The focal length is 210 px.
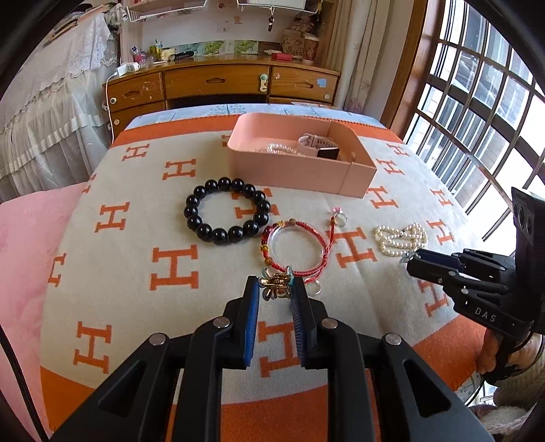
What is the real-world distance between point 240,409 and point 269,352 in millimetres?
52

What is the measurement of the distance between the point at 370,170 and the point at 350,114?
37.7 centimetres

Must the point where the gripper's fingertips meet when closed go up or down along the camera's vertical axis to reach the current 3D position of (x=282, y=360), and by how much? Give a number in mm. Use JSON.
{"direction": "down", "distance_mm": 62}

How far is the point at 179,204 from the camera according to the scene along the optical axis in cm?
21.9

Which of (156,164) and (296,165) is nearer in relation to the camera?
(296,165)

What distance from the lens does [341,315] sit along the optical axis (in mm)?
160

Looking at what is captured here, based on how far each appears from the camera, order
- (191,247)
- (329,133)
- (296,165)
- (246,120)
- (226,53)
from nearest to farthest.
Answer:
(191,247) < (296,165) < (246,120) < (329,133) < (226,53)

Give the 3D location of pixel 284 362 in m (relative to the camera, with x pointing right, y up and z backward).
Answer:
(0.010, -0.098, -0.134)

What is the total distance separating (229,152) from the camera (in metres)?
0.218

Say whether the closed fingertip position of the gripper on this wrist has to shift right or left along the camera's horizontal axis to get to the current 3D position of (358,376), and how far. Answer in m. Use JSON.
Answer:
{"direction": "right", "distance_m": 0.028}

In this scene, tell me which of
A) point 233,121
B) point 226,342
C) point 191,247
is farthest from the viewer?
point 233,121

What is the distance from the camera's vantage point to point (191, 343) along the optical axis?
65mm

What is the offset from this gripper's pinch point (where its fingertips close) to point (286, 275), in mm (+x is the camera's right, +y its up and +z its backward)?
(10, 7, 1)

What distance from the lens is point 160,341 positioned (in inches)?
2.52

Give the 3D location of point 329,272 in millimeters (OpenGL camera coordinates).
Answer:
(53, -38, -184)

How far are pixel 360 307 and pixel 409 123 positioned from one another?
0.955 m

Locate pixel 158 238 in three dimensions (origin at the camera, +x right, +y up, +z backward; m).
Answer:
(-0.113, -0.008, -0.188)

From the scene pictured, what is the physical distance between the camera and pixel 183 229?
0.198 meters

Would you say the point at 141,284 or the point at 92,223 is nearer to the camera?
the point at 141,284

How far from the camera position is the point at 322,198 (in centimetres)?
24.7

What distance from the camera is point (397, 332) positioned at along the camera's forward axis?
150 mm

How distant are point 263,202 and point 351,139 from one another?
186 millimetres

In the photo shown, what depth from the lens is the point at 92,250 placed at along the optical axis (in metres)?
0.167

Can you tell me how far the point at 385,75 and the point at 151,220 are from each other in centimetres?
106.2

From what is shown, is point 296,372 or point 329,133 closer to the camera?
point 296,372

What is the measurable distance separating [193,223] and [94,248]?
0.408ft

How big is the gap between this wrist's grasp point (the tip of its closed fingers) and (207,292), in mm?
63
